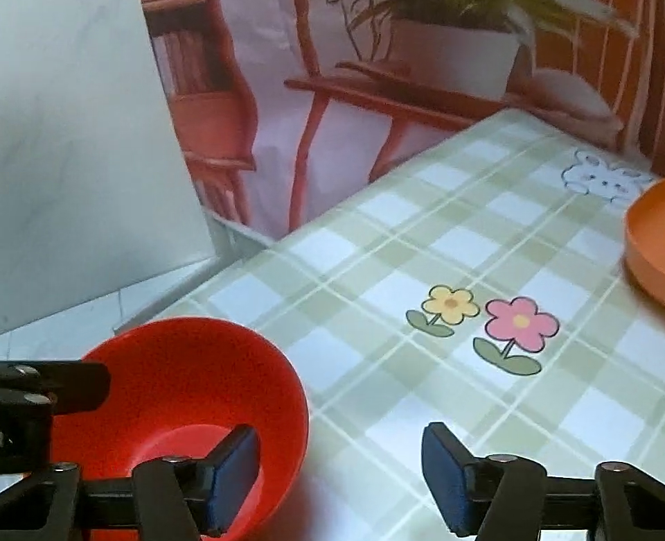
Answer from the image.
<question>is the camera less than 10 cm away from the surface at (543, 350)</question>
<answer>No.</answer>
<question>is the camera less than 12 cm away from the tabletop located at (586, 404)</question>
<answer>No.</answer>
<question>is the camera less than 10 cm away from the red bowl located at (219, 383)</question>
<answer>No.</answer>
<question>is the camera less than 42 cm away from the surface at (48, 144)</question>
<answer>No.</answer>
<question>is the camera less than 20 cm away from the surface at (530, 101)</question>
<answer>No.</answer>
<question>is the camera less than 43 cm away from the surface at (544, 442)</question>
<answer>Yes.</answer>
